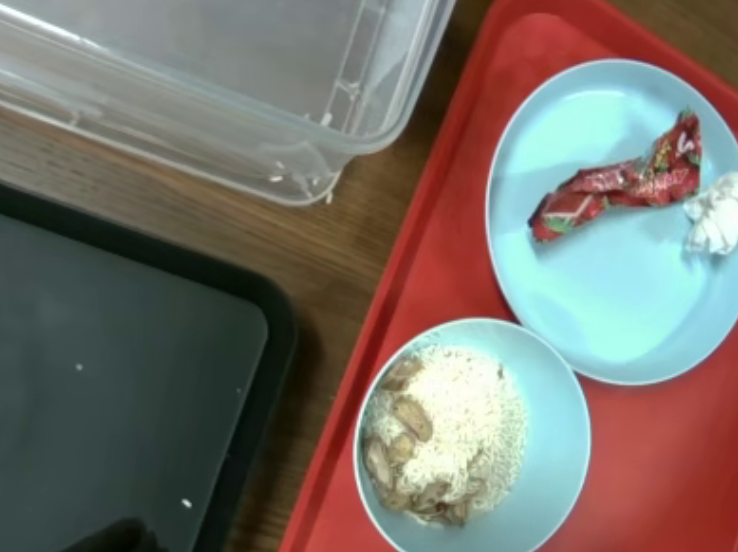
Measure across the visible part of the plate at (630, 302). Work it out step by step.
Actual size ≈ 18.4 cm
Opposite edges: (600, 60), (640, 384)
Size in the image = √((640 - 600)² + (384 - 60)²) = 326 px
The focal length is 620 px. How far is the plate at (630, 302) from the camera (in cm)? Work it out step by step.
Depth = focal length × actual size / size in the image = 620 × 18.4 / 326 = 35.0 cm
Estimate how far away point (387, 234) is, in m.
0.322
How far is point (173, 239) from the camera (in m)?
0.284
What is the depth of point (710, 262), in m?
0.386
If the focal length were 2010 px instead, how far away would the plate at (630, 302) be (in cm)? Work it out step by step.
Depth = focal length × actual size / size in the image = 2010 × 18.4 / 326 = 113.4 cm
